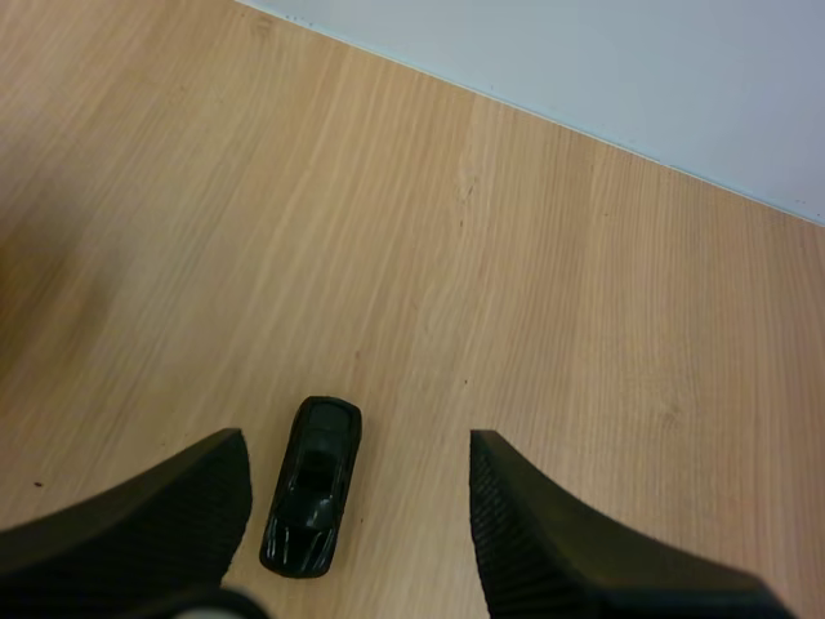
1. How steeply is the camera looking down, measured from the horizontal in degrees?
Around 65°
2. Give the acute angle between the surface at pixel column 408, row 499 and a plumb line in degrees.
Around 90°
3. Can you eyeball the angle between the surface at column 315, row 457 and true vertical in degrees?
Around 81°
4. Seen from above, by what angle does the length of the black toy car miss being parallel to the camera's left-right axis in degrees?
Around 79°
